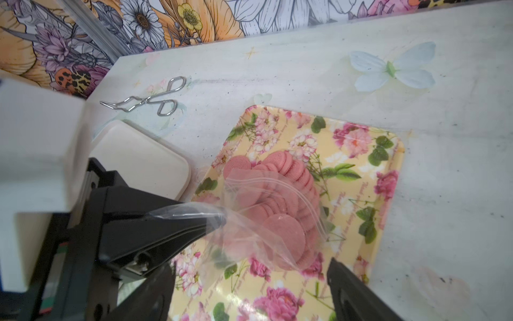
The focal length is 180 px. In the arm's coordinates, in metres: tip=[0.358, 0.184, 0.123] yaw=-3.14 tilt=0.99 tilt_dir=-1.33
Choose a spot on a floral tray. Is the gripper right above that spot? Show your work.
Floral tray: pixel (351, 155)
Spot straight below the gripper: (283, 270)
Offset right in the image: about 0.087 m
Offset up in the image: about 0.116 m
Image right, in the arm's axes = (cos(yaw), sin(yaw)) = (cos(-3.14), sin(-3.14)) = (-1.000, -0.002)
Image up, in the arm's axes = (-sin(yaw), cos(yaw)) = (0.002, -1.000)
Move = offset right * image right + offset up * image up = 0.087 * (-1.000, -0.002) + 0.116 * (0.002, -1.000) = (-0.087, -0.116) m
Target = tip + move = (0.358, 0.184) + (-0.087, -0.116) = (0.271, 0.068) m
Length of the move = sqrt((-0.087)^2 + (-0.116)^2) = 0.145 m
Lined up (within 0.02 m)? 0.145 >= 0.02, so no
